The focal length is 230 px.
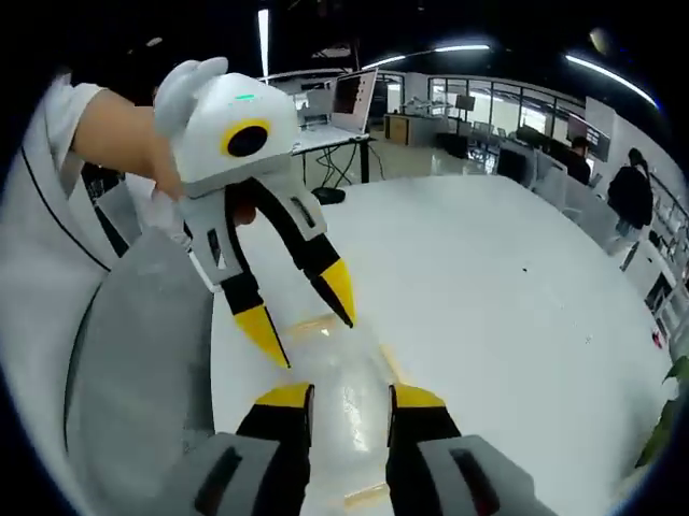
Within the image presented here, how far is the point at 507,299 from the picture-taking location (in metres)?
0.319

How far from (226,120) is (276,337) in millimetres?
132

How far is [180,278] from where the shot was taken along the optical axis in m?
0.317

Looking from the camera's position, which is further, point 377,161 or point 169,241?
point 377,161

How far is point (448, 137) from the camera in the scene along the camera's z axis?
3.763 meters

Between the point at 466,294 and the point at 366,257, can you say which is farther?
the point at 366,257

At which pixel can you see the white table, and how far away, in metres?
[506,290], 0.334 metres

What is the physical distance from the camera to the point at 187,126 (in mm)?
74

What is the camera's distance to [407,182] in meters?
0.686

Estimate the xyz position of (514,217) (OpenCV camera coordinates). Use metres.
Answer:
(0.502, -0.172, 0.527)

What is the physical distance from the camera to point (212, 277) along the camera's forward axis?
0.125m

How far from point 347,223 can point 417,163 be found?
335.4cm

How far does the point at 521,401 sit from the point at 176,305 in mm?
518

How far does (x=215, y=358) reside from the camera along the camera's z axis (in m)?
0.269

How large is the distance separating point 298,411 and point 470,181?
0.918 meters

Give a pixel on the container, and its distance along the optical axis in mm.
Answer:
(347,387), 243 mm

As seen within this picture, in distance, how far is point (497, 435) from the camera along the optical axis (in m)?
0.172

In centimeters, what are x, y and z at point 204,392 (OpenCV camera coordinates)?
(-20.0, 16.6, 24.3)

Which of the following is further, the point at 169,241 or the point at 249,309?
the point at 169,241
